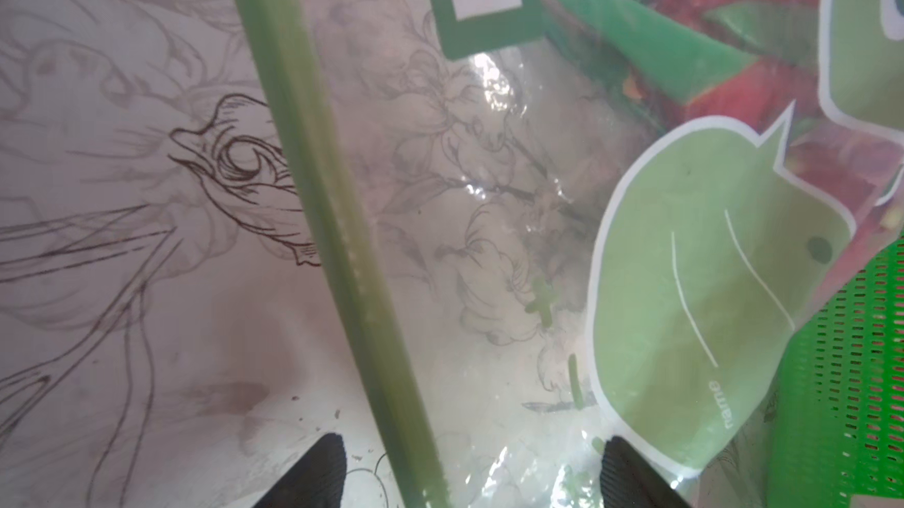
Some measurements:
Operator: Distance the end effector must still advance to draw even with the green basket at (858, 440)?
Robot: 12.7 cm.
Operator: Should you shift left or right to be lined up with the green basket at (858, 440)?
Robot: Right.
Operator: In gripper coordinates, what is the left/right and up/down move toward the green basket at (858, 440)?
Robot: Right: 31.2 cm, down: 16.3 cm.
